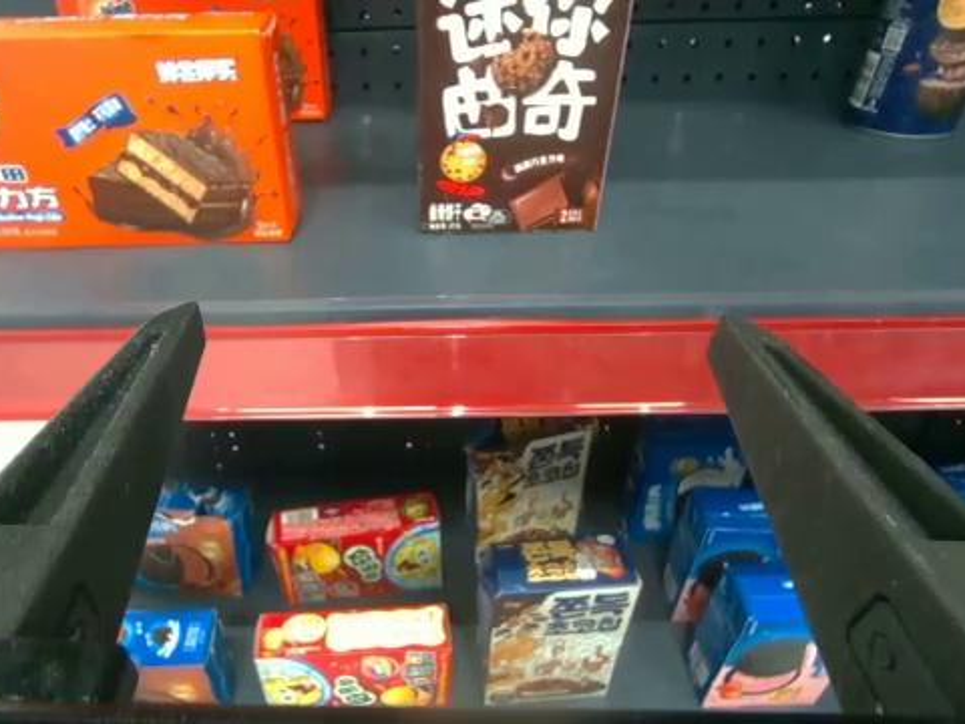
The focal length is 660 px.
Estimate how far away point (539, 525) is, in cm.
59.1
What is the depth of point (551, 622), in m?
0.479
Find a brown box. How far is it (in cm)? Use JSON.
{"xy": [521, 111], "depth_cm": 29.8}
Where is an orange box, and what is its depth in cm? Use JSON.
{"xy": [91, 131], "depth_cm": 29.4}
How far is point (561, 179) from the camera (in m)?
0.320
